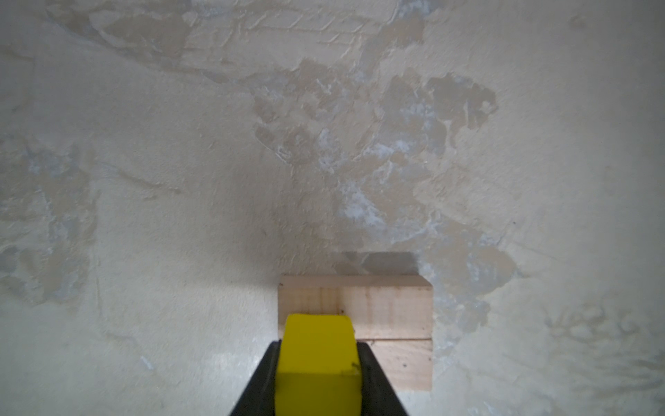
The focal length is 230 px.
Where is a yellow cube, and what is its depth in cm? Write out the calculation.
Location: (317, 377)
Opposite edges: (277, 365), (359, 365)
Size in pixels = 359 - 277 = 82 px
True size ≈ 2.8 cm
Depth = focal length · true size / size in pixels = 230 · 2.8 / 82 = 7.9 cm
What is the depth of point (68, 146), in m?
0.12
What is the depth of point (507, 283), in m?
0.13
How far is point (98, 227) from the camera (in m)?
0.12
